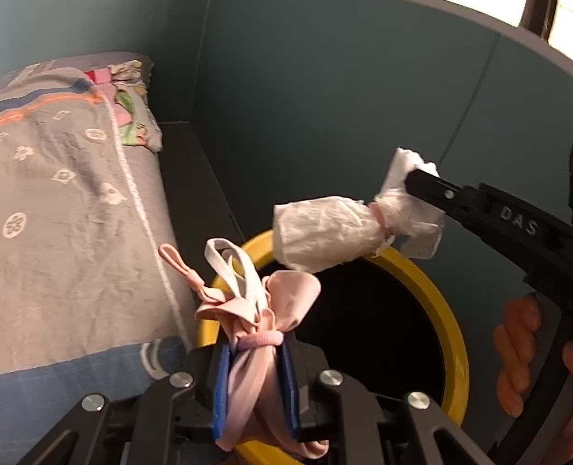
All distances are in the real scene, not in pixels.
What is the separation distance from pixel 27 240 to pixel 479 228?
17.66 inches

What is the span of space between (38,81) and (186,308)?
818 millimetres

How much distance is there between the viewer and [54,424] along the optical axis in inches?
5.45

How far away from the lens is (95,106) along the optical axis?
1.556 feet

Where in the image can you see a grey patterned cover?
(33, 226)

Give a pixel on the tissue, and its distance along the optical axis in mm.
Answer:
(328, 235), 173 mm

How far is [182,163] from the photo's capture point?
1.285m

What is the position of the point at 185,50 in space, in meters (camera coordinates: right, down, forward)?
(-0.522, -1.030, 1.297)

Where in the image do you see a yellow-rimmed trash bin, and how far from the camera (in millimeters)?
(452, 324), 273 millimeters

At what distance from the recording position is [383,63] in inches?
16.46

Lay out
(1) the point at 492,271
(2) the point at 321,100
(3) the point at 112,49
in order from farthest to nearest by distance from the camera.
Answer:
1. (3) the point at 112,49
2. (2) the point at 321,100
3. (1) the point at 492,271

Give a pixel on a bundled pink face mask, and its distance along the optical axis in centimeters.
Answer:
[253,310], 9.8 centimeters

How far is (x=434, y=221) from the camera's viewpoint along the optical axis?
174mm

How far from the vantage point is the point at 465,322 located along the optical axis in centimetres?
34.7

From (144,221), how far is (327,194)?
389 millimetres

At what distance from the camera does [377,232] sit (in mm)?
174

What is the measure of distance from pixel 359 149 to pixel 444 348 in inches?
14.72

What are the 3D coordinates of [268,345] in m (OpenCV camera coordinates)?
(-0.006, 0.039, 0.094)

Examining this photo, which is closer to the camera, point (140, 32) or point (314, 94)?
point (314, 94)

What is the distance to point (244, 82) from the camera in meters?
0.907

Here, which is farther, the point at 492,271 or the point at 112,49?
the point at 112,49
